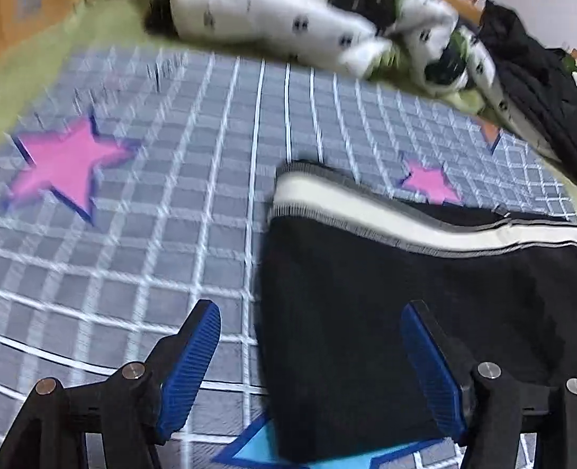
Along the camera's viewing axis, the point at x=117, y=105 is 370 mm out.
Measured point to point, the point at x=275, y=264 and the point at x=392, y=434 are 152 mm apart.
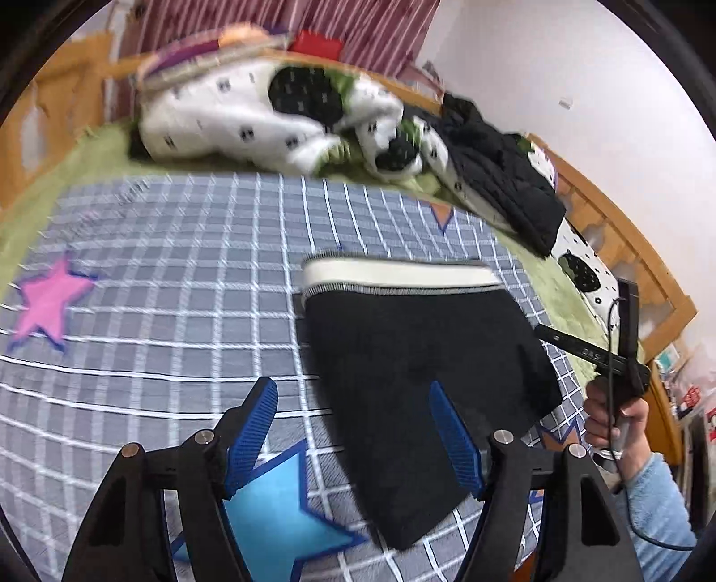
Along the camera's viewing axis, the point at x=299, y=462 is 209 mm out.
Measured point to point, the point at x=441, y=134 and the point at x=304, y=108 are 566 mm apart.
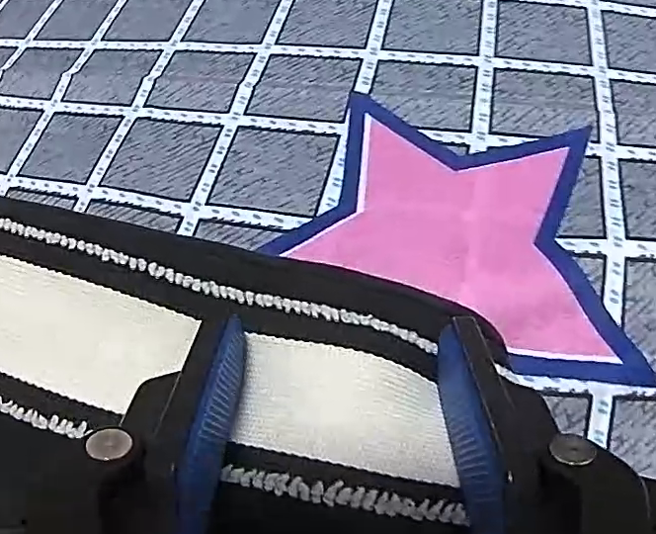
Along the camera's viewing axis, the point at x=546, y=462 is 80 mm out.
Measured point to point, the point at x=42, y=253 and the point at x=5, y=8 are 212 mm apart.
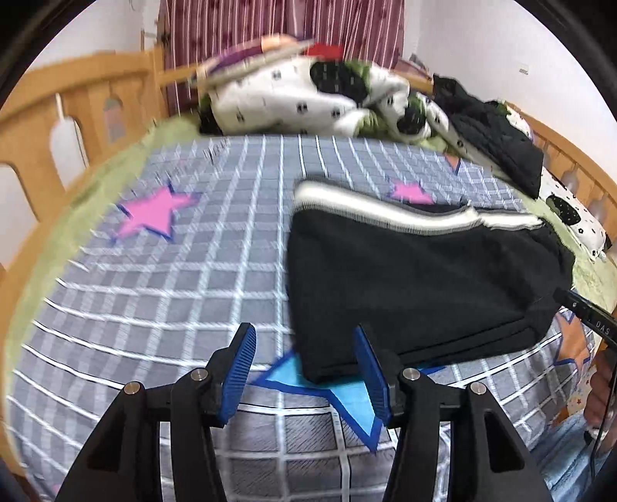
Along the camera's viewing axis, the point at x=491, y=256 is 262 mm out.
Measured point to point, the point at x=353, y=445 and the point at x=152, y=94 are 1183 mm apart.
